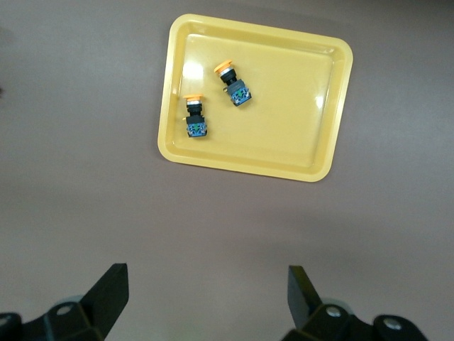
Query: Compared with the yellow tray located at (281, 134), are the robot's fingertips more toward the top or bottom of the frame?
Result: bottom
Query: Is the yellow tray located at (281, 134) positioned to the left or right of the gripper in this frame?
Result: right
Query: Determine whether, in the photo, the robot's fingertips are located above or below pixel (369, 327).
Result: above
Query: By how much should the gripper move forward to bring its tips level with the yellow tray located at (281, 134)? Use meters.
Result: 0.390
